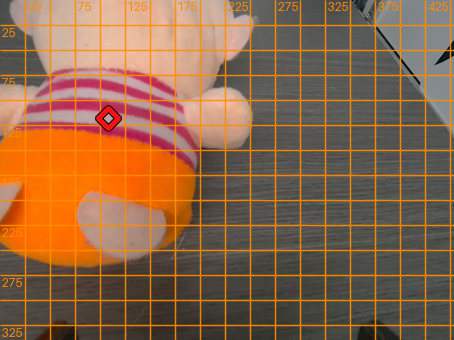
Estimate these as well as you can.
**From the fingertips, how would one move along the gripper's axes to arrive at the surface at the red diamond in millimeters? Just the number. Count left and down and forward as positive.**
(49, -49, 55)

